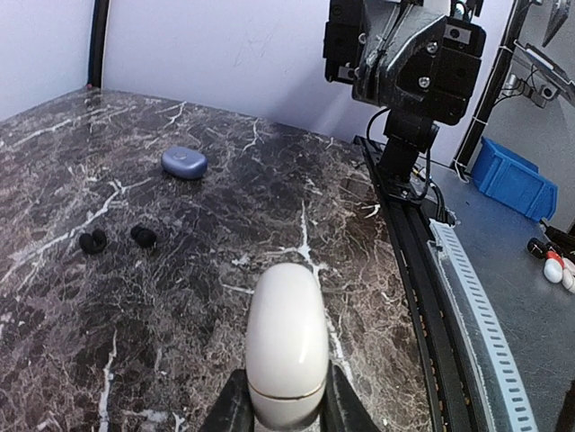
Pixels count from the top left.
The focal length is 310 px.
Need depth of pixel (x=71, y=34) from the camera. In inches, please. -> 21.2 inches
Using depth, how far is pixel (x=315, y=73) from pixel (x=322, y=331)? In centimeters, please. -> 68.2 centimeters
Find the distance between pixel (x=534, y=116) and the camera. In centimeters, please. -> 65.5 centimeters
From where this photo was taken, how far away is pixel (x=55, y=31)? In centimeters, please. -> 48.2 centimeters
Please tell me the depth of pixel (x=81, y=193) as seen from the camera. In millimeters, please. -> 301 millimeters
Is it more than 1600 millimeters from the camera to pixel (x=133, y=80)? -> no
